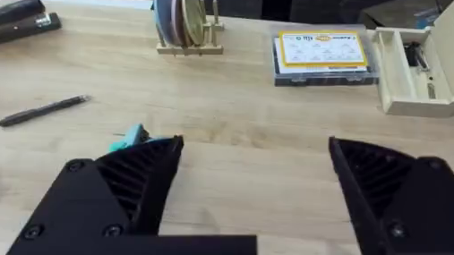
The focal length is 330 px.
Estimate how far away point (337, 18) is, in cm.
210.6
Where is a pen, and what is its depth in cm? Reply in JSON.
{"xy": [27, 114], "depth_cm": 55.0}
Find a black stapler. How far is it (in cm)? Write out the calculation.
Pixel: (21, 20)
Opposite edges: (3, 6), (12, 39)
Size in the image = sqrt((12 - 3)**2 + (39 - 6)**2) = 34 px
Real size ~ 6.3 cm
Depth = focal length * real size / size in the image = 330 * 6.3 / 34 = 61.1 cm
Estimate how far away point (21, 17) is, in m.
0.63
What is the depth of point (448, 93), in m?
0.57
